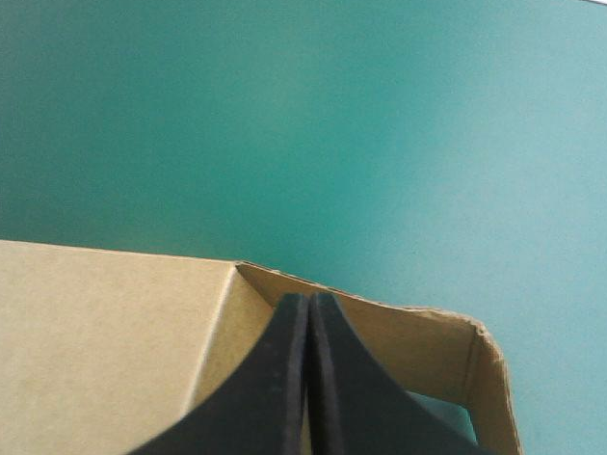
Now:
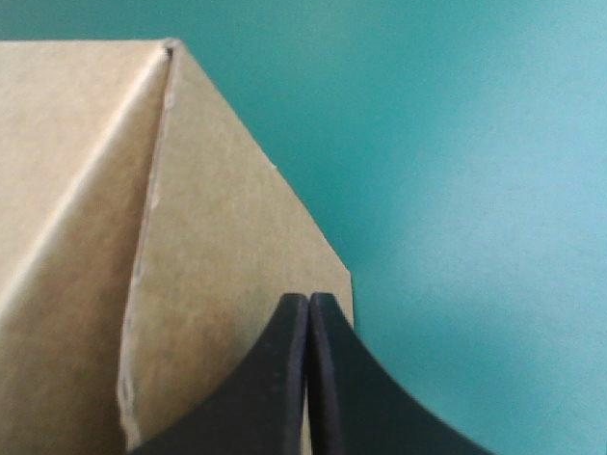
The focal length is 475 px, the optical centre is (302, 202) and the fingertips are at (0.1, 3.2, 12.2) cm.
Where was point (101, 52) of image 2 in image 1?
[199, 267]
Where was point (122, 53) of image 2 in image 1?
[212, 268]
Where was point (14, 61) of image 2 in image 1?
[146, 268]
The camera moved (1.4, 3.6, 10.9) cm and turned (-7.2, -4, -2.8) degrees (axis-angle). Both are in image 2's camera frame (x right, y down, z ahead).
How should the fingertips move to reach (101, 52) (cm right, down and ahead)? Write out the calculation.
Match in image 1: (199, 267)
Lens distortion: small
Without the rotation = (199, 267) rotated by (7.2, 4, 2.8) degrees = (232, 202)
Shift in y = 202 - 52 = 150 px
Pixels from centre = 202 - 202 = 0 px
Depth = (focal length × move down - pixels from centre × move ahead) / shift = (475 × 3.6 - 0 × 10.9) / 150 = (1710 - 0) / 150 = 1710 / 150 = 11.4 cm
Right of the camera = (x - centre x) × depth / focal length = (101 - 302) × 11.4 / 475 = -4.8 cm
Down from the camera = (y - centre y) × depth / focal length = (52 - 202) × 11.4 / 475 = -3.6 cm
From the fingertips = (right, down, depth) - fingertips = (-4.8, -3.6, 11.4) - (0.1, 3.2, 12.2) = (-4.9, -6.8, -0.8) cm
Between the fingers? no
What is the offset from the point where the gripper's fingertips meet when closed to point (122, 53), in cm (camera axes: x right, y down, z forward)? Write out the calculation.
Match in image 1: (212, 268)
Lens distortion: small
Without the rotation = (212, 268) rotated by (7.2, 4, 2.8) degrees = (245, 204)
Shift in y = 204 - 53 = 151 px
Pixels from centre = 204 - 202 = 2 px
Depth = (focal length × move down - pixels from centre × move ahead) / shift = (475 × 3.6 - 2 × 10.9) / 151 = (1710 - 21.8) / 151 = 1688.2 / 151 = 11.2 cm
Right of the camera = (x - centre x) × depth / focal length = (122 - 302) × 11.2 / 475 = -4.2 cm
Down from the camera = (y - centre y) × depth / focal length = (53 - 202) × 11.2 / 475 = -3.5 cm
From the fingertips = (right, down, depth) - fingertips = (-4.2, -3.5, 11.2) - (0.1, 3.2, 12.2) = (-4.3, -6.7, -1.0) cm
Between the fingers? no
